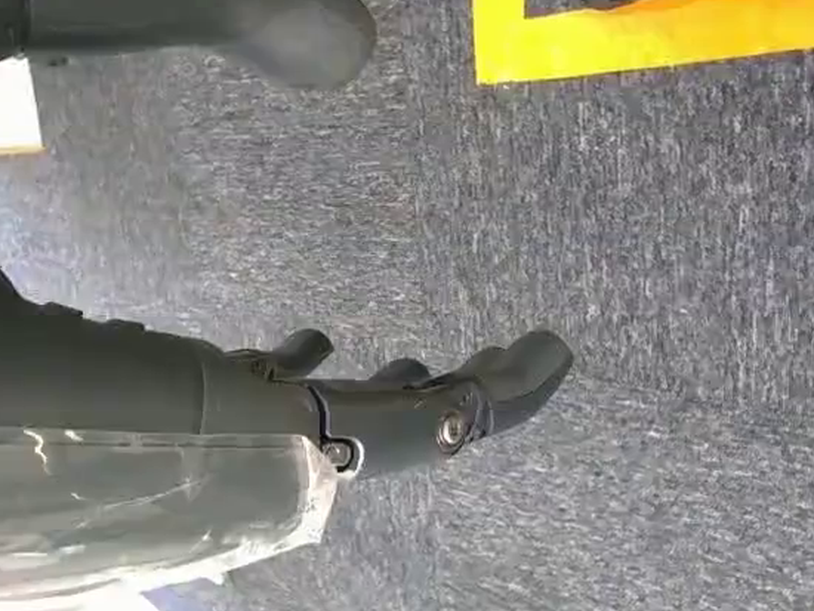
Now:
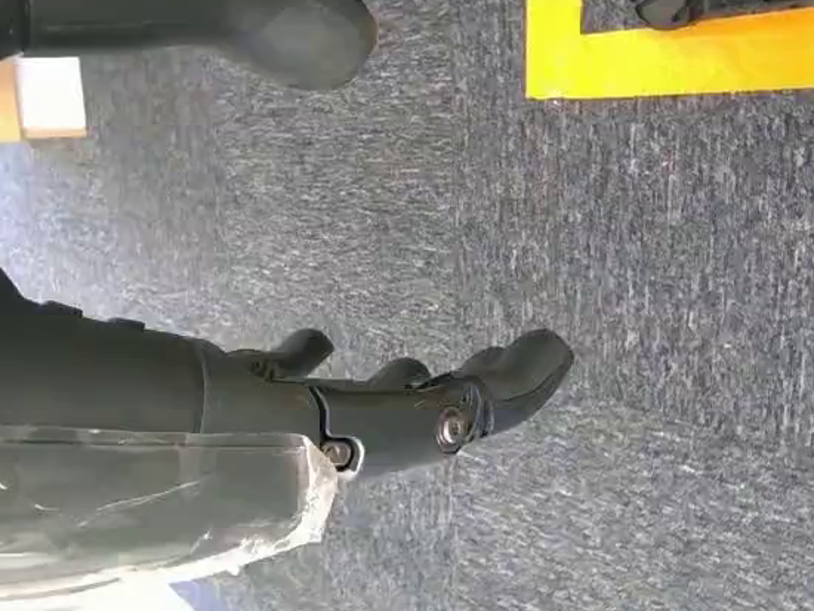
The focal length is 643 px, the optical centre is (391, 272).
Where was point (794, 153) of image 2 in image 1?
[732, 120]
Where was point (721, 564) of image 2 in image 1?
[691, 524]
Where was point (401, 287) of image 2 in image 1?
[367, 280]
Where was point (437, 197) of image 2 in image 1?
[397, 187]
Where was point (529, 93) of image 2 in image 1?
[479, 80]
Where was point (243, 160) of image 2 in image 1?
[203, 164]
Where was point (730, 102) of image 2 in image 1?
[669, 76]
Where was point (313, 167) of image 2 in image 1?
[273, 167]
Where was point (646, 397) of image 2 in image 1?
[610, 367]
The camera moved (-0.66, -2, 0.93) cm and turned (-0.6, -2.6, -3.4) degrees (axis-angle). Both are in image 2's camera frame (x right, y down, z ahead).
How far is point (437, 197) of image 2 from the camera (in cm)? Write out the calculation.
In image 1: (397, 187)
Lens distortion: small
With the camera's turn undone = (397, 187) rotated by (0.6, 2.6, 3.4) degrees = (431, 181)
Shift in y = 181 − 197 = -16 px
Pixels from centre = 181 − 272 = -91 px
Depth = (focal length × move down − pixels from centre × move ahead) / shift = (643 × (-2) − (-91) × 0.93) / (-16) = (-1286 − (-84.63)) / (-16) = -1201.37 / (-16) = 75.1 cm
